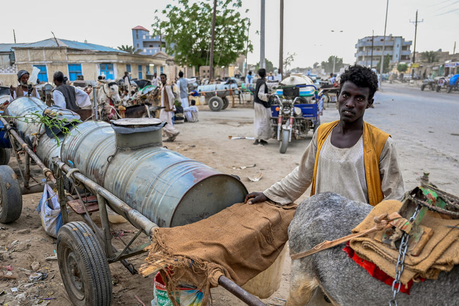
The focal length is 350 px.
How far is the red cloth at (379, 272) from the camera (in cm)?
153.9
